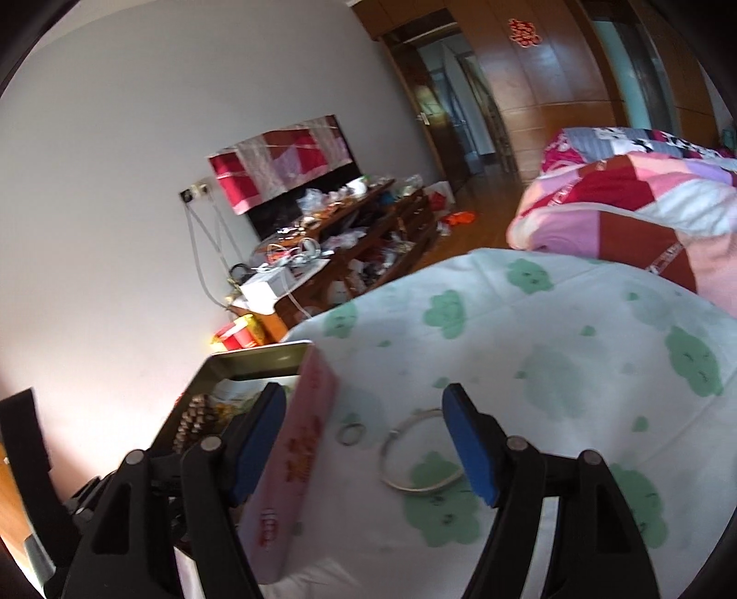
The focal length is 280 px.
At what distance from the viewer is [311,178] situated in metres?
1.446

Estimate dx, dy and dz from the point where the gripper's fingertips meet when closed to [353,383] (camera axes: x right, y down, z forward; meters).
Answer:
(-0.006, 0.023, 0.113)

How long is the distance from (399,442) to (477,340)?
4.14 inches

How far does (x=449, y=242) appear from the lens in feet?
5.892

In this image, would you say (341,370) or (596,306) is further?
(341,370)

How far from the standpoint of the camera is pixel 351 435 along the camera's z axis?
0.199 meters

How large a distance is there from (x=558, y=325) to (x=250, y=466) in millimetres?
227

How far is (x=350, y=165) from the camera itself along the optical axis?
165.2cm

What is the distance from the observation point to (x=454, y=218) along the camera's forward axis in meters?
2.030

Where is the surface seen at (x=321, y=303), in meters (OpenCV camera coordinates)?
(-0.167, -0.050, 1.240)

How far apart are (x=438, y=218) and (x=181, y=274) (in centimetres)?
187.6

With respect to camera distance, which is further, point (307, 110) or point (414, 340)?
point (307, 110)

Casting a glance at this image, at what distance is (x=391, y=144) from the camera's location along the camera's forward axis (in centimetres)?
213.0

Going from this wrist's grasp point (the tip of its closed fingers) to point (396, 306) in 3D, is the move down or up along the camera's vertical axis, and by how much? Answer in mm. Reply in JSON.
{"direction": "up", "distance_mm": 45}

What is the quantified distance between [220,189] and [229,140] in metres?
0.317

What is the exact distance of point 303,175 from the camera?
1.404 meters

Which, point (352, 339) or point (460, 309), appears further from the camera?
point (352, 339)

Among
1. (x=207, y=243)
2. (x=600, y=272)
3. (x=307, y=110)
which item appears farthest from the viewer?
(x=307, y=110)

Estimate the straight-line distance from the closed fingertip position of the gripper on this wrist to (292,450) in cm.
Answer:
8.1

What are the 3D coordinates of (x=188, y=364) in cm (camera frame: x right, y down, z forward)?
(-86.2, 25.1, 122.4)

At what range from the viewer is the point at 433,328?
0.254 m

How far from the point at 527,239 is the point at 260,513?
1.999 ft

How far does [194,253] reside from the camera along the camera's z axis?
3.943 ft

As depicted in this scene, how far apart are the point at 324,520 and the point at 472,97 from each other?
466.2 centimetres

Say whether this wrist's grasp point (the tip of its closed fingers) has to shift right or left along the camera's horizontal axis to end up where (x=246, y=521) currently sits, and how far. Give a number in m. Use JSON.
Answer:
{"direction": "left", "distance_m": 0.062}

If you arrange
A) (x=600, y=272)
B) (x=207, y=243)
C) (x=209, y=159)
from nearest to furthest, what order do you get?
(x=600, y=272) < (x=209, y=159) < (x=207, y=243)

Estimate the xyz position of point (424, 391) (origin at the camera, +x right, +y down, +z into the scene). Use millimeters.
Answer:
(49, 58, 204)
